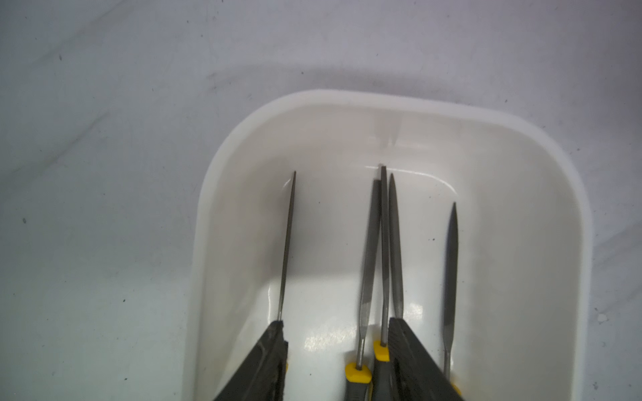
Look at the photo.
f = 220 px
What tool-frame translation puts the tip on the blade near column 288, row 230? (Unit: meters)
left by 0.028, up by 0.004, forward by 0.064
